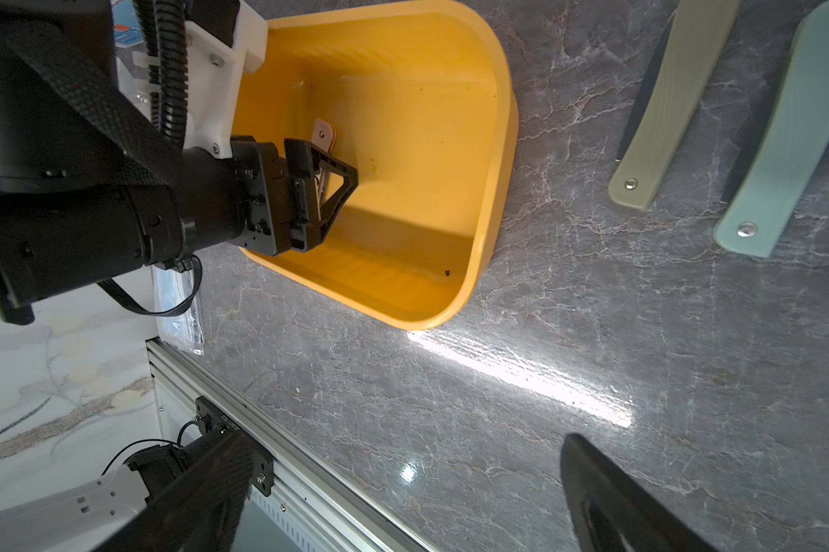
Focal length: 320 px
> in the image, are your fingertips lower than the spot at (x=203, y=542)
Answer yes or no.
No.
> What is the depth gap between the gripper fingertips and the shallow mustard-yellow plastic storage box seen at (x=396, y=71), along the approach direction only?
Looks like 20 centimeters.
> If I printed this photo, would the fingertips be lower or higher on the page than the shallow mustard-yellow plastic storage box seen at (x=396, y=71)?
In the photo, the fingertips appear lower than the shallow mustard-yellow plastic storage box seen at (x=396, y=71).
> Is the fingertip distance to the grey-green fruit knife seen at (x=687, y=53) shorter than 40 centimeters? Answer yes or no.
Yes.
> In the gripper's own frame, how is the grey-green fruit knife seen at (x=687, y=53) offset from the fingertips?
Move 13 centimeters to the right, 11 centimeters up and 12 centimeters forward.
